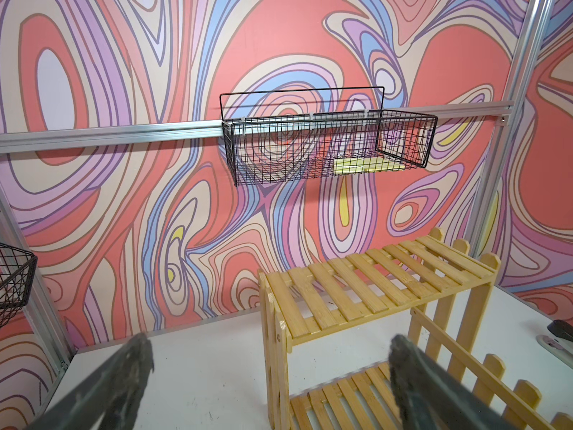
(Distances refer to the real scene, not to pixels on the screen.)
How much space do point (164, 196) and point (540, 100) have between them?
0.951m

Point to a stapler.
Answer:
[571, 338]

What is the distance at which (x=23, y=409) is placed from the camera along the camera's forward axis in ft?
1.393

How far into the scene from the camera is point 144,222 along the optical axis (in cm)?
51.6

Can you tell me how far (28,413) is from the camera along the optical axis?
43.3 centimetres

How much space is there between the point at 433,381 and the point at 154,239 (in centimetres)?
58.0

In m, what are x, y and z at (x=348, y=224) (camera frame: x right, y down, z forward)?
(0.173, 0.024, 0.711)

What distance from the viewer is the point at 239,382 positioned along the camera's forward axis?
0.481 meters

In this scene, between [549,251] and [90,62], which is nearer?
[90,62]

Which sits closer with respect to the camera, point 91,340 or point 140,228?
point 140,228

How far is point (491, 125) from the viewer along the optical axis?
2.424 ft

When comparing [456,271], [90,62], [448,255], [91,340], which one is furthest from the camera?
[91,340]

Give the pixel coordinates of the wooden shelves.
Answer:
(366, 286)

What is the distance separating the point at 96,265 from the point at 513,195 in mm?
1111

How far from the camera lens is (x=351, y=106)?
23.36 inches

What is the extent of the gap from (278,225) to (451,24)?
609 mm

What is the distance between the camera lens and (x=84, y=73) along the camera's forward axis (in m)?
0.397

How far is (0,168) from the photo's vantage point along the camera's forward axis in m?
0.394

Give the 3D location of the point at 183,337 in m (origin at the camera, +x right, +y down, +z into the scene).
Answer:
(-0.256, 0.281, 0.574)
